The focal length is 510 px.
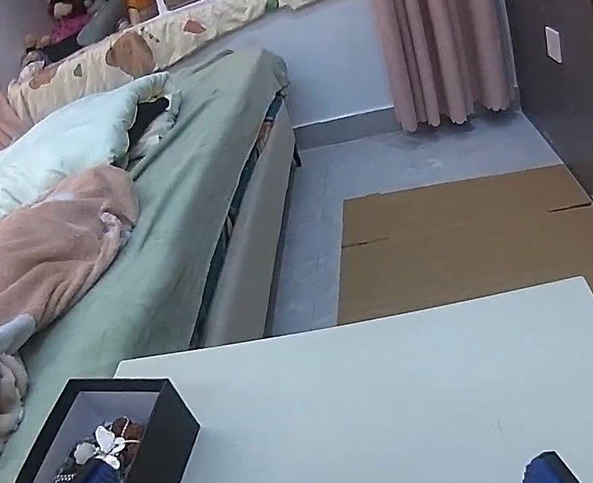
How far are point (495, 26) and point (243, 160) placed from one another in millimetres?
1017

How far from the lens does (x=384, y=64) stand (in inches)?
68.53

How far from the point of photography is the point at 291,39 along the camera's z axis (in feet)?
5.624

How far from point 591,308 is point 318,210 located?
120.7 centimetres

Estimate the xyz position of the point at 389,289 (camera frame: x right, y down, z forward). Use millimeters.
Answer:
(212, 109, 1148)

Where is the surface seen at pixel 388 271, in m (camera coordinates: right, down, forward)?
(0.220, 0.070, 1.201)

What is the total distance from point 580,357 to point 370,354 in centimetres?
16.6

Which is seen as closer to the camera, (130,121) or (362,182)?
(130,121)

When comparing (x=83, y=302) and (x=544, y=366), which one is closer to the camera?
(x=544, y=366)

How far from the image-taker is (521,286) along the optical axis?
1020 millimetres

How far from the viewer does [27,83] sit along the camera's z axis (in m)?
1.874

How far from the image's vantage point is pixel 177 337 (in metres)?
0.638

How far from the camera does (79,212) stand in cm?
71.5

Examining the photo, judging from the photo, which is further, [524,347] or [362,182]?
[362,182]

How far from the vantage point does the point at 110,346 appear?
1.730ft

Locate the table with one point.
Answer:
(403, 448)

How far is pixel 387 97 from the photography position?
181.3cm

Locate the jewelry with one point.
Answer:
(110, 444)

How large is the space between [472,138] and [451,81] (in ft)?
0.704
